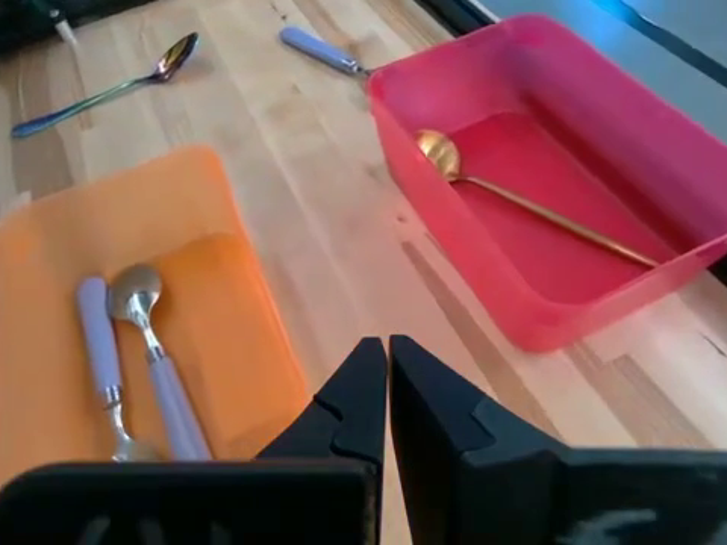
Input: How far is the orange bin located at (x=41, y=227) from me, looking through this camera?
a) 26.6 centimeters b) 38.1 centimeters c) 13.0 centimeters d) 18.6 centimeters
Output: a) 26.6 centimeters
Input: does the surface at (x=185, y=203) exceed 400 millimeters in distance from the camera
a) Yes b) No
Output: b) No
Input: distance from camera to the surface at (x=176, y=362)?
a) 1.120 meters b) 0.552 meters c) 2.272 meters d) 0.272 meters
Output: d) 0.272 meters
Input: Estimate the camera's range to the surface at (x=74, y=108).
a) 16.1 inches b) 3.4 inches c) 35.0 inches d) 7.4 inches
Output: a) 16.1 inches
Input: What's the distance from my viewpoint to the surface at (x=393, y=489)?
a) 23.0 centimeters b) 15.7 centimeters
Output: a) 23.0 centimeters
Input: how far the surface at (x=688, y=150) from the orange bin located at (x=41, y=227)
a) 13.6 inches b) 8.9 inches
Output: a) 13.6 inches
